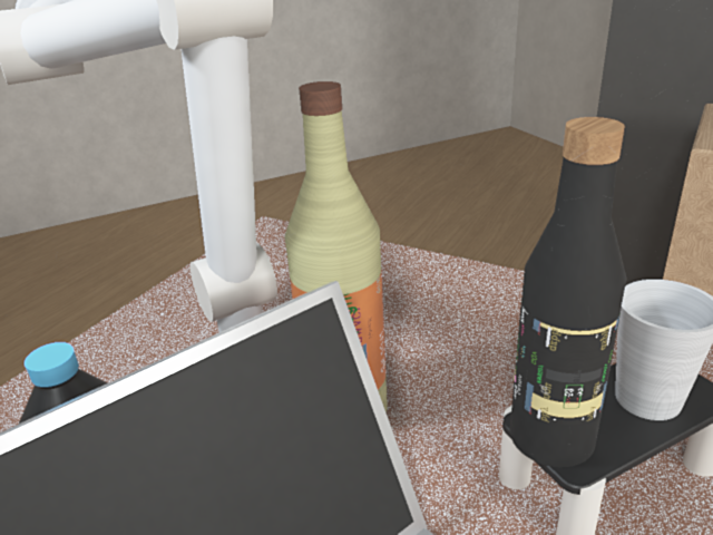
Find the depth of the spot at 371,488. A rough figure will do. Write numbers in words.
forty-three centimetres
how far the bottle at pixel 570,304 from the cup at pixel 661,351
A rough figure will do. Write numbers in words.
eleven centimetres
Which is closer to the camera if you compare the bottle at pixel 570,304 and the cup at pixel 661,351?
the bottle
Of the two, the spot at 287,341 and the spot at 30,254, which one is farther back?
the spot at 30,254
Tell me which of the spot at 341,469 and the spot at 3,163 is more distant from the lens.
the spot at 3,163
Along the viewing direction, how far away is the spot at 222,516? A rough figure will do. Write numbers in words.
thirty-seven centimetres
